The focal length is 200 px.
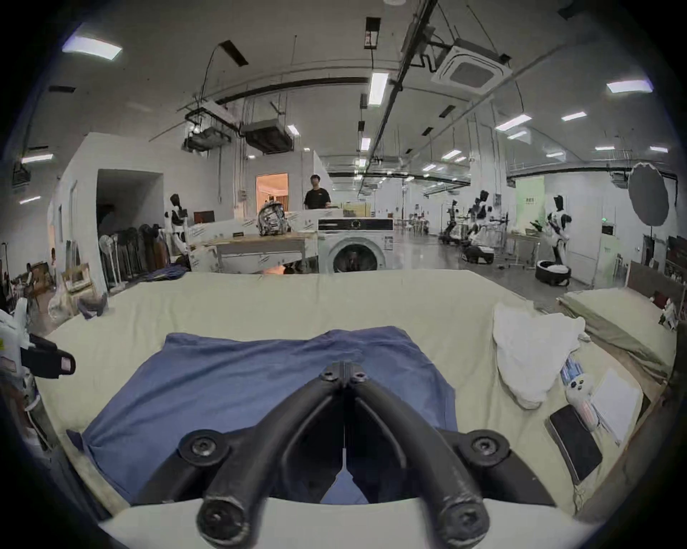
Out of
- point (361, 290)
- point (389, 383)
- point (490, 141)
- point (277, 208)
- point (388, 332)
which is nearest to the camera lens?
point (389, 383)

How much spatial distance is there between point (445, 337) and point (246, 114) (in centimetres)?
723.6

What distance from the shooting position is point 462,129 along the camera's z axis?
508.2 cm

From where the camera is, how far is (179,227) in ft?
9.689

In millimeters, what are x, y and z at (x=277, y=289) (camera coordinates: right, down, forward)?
(-270, 60, 808)

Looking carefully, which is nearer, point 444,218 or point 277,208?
point 277,208

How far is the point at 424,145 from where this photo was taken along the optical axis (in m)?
6.638

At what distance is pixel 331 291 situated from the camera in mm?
776

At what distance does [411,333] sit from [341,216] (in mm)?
2903

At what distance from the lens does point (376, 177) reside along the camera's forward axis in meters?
7.197

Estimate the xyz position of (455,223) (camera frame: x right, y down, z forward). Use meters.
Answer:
(3.684, -1.687, 5.925)

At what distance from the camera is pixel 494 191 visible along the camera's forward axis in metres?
4.911

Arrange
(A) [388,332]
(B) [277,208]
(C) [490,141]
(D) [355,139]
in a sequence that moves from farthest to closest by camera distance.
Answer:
(D) [355,139] → (C) [490,141] → (B) [277,208] → (A) [388,332]

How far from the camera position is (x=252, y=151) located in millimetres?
5607

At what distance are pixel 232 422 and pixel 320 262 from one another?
1.381 meters

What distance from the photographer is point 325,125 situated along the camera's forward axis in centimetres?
643.9

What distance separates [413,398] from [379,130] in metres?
7.024

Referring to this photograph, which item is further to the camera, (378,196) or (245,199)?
(378,196)

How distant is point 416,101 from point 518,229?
17.160 feet

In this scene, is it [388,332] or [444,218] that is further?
[444,218]

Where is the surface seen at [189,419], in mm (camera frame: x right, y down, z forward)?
(-259, 243, 218)

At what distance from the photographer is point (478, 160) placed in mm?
4860

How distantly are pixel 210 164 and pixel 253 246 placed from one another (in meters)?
5.808
